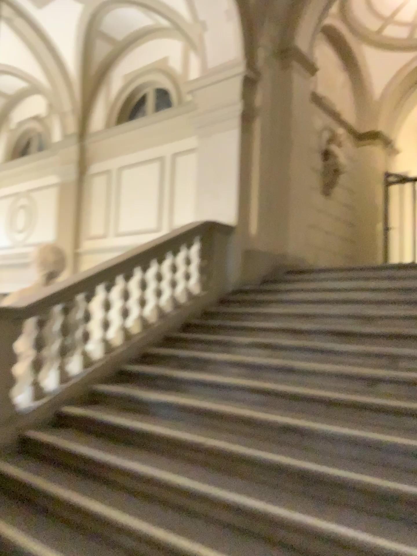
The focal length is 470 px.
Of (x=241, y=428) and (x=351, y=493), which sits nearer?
(x=351, y=493)

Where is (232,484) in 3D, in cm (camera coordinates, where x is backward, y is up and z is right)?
(-257, -114, 13)

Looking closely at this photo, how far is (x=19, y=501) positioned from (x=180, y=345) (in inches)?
83.1

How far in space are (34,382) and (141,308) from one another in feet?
4.56

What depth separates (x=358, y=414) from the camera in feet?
9.70

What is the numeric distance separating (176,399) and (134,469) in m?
0.76

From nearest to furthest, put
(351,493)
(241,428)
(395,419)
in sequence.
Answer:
(351,493)
(395,419)
(241,428)

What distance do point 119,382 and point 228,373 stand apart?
3.28 ft

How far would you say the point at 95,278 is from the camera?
176 inches

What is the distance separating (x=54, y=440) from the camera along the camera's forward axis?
10.9 feet

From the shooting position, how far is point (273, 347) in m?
4.26

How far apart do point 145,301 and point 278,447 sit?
2.52m

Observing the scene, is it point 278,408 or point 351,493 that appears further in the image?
point 278,408

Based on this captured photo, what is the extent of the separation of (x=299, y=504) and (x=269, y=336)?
2.14 m

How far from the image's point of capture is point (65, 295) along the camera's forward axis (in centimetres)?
420

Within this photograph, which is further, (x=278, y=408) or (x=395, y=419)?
(x=278, y=408)

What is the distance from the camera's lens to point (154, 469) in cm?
284

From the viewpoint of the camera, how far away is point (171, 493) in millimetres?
2658

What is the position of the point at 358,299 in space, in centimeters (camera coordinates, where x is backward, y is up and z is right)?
(-483, -24, 153)

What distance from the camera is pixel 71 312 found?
167 inches

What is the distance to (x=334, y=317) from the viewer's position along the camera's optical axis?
450cm

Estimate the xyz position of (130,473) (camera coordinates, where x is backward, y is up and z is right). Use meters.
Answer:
(-2.89, -1.21, -0.49)

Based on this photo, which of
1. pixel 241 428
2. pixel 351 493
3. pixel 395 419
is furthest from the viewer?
pixel 241 428
